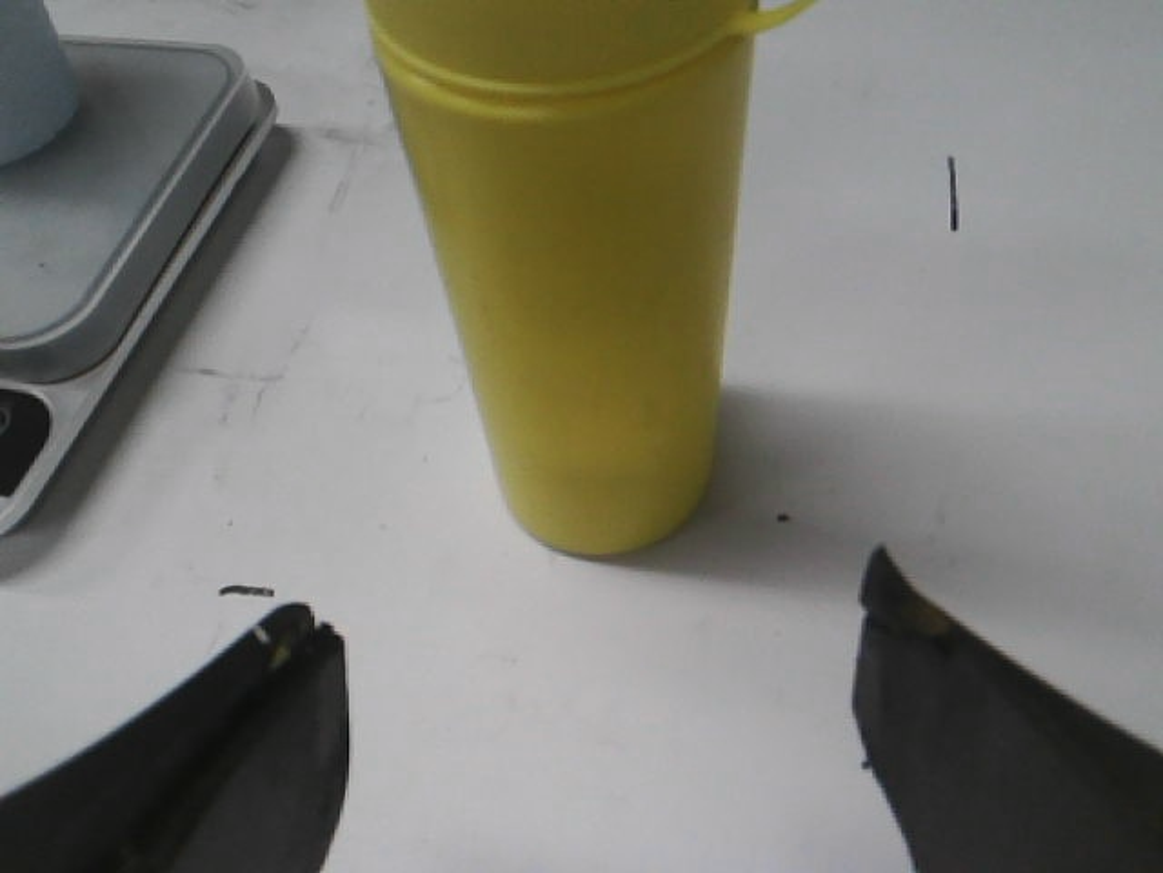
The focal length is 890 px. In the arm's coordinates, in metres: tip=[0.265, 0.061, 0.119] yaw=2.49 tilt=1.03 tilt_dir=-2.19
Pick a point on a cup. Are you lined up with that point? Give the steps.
Cup: at (571, 128)
Where the gripper would land if lowered vertically: (632, 859)
Error right in the picture ≈ 0.000 m
Error up in the picture ≈ 0.068 m
Picture right, in the arm's axes = (cos(yaw), sin(yaw)) = (cos(2.49), sin(2.49)) = (-0.795, 0.606)
Picture up, in the arm's axes = (-sin(yaw), cos(yaw)) = (-0.606, -0.795)
Move = error right · picture right + error up · picture up = 0.000 · (-0.795, 0.606) + 0.068 · (-0.606, -0.795) = (-0.041, -0.054) m
Target = tip + move = (0.265, 0.061) + (-0.041, -0.054) = (0.224, 0.007) m
Length of the move = √((-0.041)² + (-0.054)²) = 0.068 m
Lined up (within 0.02 m)? 0.068 ≥ 0.02, so no
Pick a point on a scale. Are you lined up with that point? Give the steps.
Scale: at (106, 210)
Where the gripper would land if lowered vertically: (632, 859)
Error right in the picture ≈ -0.156 m
Error up in the picture ≈ 0.184 m
Picture right, in the arm's axes = (cos(yaw), sin(yaw)) = (cos(2.49), sin(2.49)) = (-0.795, 0.606)
Picture up, in the arm's axes = (-sin(yaw), cos(yaw)) = (-0.606, -0.795)
Move = error right · picture right + error up · picture up = -0.156 · (-0.795, 0.606) + 0.184 · (-0.606, -0.795) = (0.013, -0.241) m
Target = tip + move = (0.265, 0.061) + (0.013, -0.241) = (0.278, -0.180) m
Length of the move = √(0.013² + (-0.241)²) = 0.241 m
Lined up (within 0.02 m)? 0.241 ≥ 0.02, so no
